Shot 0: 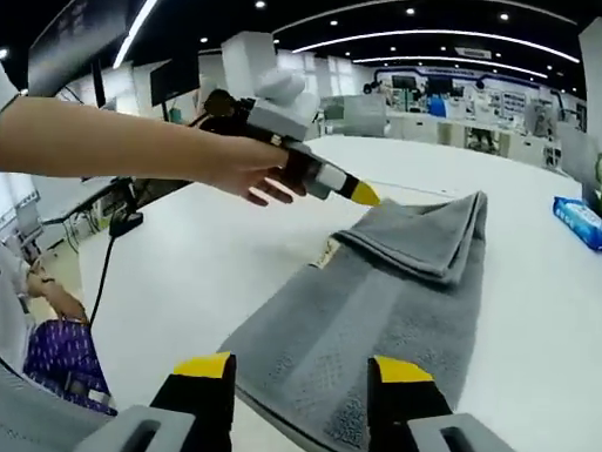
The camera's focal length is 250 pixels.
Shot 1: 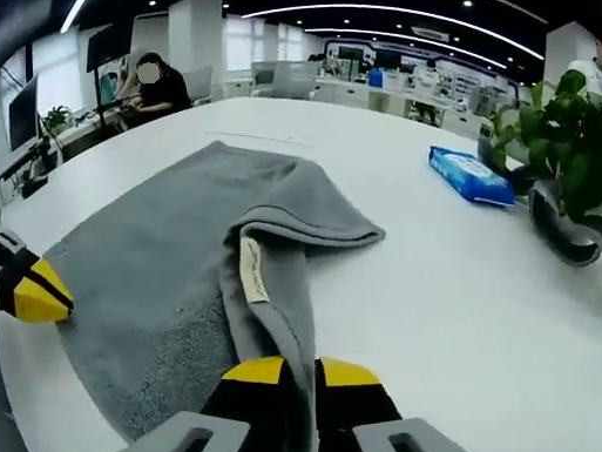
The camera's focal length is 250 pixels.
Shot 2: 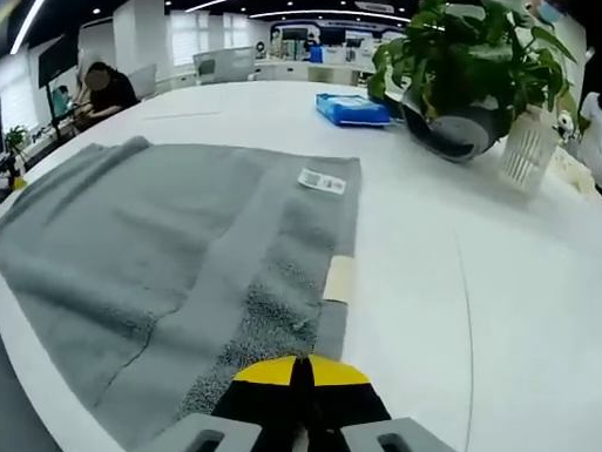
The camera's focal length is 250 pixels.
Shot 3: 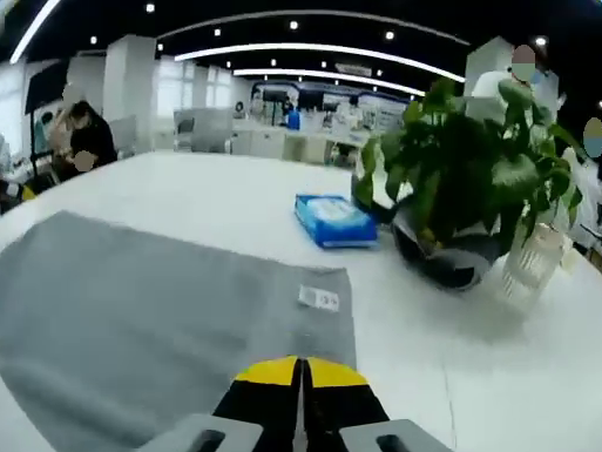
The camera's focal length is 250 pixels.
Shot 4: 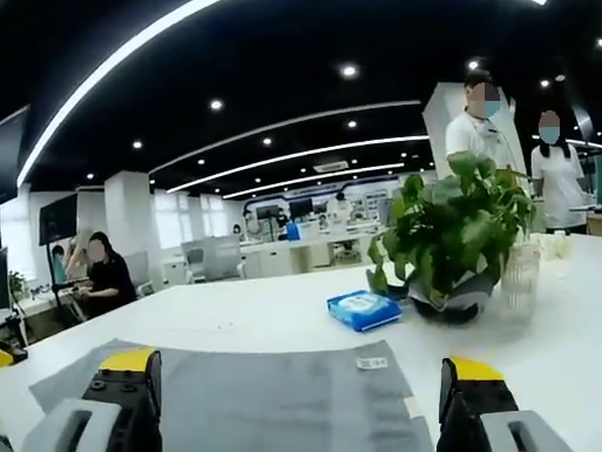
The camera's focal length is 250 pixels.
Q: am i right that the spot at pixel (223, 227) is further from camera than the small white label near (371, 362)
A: yes
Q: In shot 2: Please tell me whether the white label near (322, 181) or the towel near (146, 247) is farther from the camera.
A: the white label
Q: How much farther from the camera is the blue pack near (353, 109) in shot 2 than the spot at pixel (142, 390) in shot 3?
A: 0.266 meters
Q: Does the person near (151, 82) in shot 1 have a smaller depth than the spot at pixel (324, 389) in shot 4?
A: no
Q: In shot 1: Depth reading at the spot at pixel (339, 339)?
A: 0.145 meters
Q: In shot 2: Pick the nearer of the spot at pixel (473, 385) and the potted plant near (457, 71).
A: the spot at pixel (473, 385)
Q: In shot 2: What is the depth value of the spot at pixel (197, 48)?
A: 4.209 meters
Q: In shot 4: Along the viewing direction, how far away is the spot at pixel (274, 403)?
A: 0.267 meters
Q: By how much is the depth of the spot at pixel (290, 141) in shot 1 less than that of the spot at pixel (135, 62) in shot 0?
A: 2.255 meters
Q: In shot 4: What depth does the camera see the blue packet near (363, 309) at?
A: 0.478 meters
